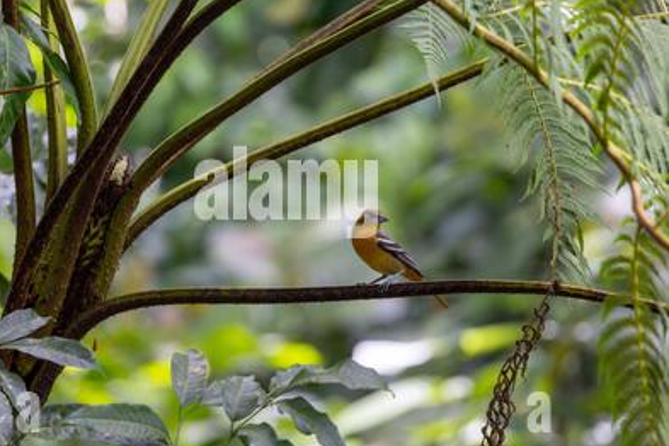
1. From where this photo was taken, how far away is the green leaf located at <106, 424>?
213.7 centimeters
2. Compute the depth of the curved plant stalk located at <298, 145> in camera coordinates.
222.8 centimeters
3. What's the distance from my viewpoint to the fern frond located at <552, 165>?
211.9 centimeters
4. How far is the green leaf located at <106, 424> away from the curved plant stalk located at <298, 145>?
43.4 centimeters
